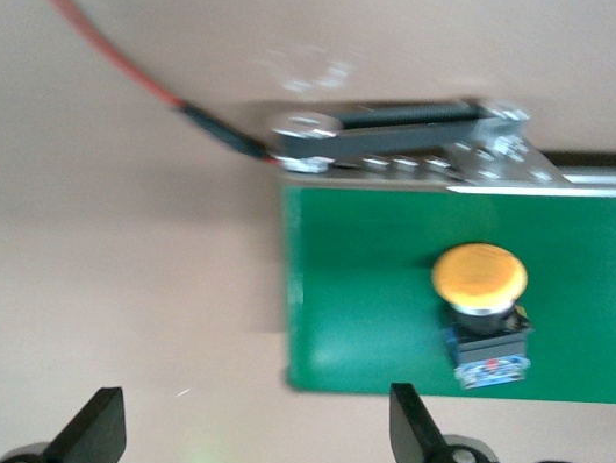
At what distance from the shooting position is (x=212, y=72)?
0.249m

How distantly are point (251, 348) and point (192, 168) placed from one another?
6.59 inches

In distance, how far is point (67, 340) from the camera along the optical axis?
14.65 inches

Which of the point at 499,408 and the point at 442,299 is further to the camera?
the point at 499,408

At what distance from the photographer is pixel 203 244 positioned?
315 millimetres

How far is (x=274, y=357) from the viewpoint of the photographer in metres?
0.380

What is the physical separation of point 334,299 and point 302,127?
99 millimetres

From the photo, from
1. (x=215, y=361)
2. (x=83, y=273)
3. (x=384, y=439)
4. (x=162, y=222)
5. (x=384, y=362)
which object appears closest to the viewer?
(x=384, y=362)

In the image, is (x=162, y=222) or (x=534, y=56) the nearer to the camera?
(x=534, y=56)

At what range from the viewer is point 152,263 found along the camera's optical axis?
12.80 inches

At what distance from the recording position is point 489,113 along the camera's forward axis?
0.227m

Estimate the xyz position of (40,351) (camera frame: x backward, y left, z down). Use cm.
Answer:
(-38.1, 23.3, 10.5)

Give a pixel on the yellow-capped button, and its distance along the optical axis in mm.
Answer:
(480, 313), 229 mm

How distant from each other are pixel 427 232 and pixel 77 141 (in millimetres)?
215

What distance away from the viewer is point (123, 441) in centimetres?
14.9

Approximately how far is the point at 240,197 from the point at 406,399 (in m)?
0.187

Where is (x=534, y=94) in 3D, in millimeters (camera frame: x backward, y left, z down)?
(-255, -126, -76)

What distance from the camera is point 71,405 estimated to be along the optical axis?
0.423 meters
